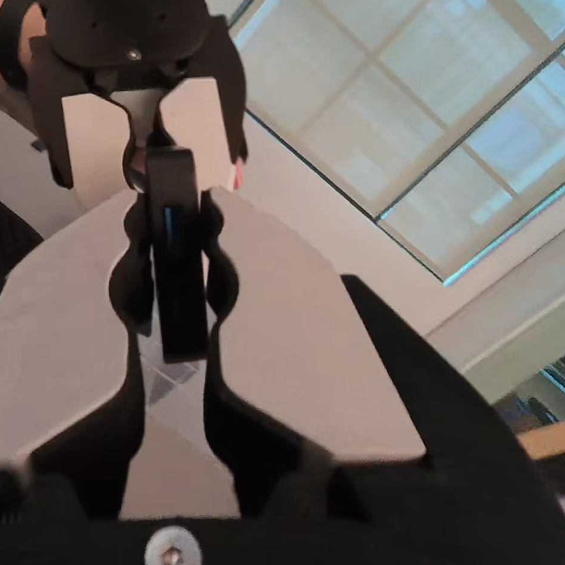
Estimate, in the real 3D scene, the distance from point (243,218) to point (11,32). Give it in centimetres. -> 25.2 centimetres
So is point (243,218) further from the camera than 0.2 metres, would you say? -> no
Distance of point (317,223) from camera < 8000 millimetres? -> yes
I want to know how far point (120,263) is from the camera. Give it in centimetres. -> 9.4 centimetres
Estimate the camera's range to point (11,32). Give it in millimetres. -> 253 millimetres
